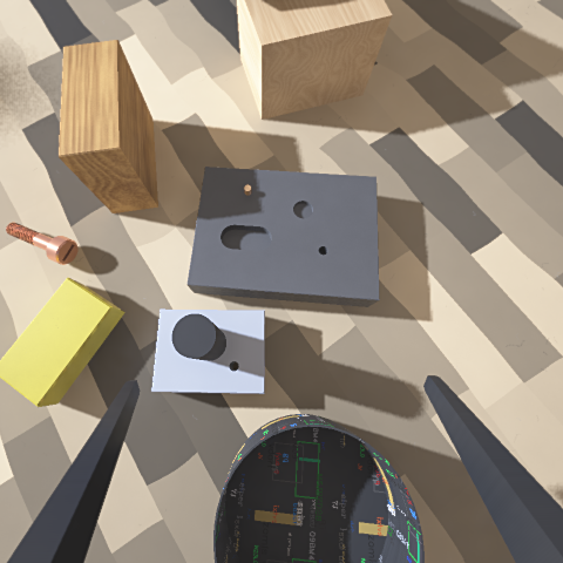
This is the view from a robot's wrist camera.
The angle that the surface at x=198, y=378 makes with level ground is 0 deg.
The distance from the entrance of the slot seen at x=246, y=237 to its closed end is 8mm.
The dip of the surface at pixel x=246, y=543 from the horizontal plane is 0 deg.
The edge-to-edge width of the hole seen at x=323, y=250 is 7mm.
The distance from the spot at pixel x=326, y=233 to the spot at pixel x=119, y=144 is 160mm.
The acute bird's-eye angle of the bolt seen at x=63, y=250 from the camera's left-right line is 22 deg.
